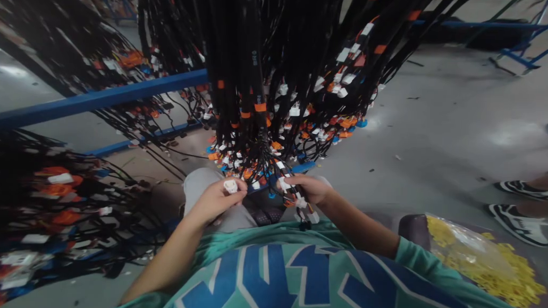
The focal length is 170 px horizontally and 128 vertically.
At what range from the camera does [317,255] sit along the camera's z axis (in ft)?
0.596

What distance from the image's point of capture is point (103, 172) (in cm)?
49.7

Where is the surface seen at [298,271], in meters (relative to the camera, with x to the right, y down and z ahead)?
(0.024, 0.152, 0.162)

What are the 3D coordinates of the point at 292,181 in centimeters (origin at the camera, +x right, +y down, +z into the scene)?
(3.2, 6.6, 30.6)

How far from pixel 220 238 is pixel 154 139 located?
0.863 m

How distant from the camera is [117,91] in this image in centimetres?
45.0

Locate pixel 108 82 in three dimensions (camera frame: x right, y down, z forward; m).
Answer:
(-0.570, -0.326, 0.527)

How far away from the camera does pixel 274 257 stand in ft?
0.570

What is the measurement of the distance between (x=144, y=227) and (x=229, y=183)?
0.636 m

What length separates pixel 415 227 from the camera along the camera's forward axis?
1.757ft

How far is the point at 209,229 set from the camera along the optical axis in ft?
1.112

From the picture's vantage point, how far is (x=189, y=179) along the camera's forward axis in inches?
19.76

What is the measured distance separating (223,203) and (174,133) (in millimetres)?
868

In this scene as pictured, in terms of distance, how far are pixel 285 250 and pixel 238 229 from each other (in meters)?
0.224

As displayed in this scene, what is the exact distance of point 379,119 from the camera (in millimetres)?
1562

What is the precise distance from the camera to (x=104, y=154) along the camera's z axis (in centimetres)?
91.3
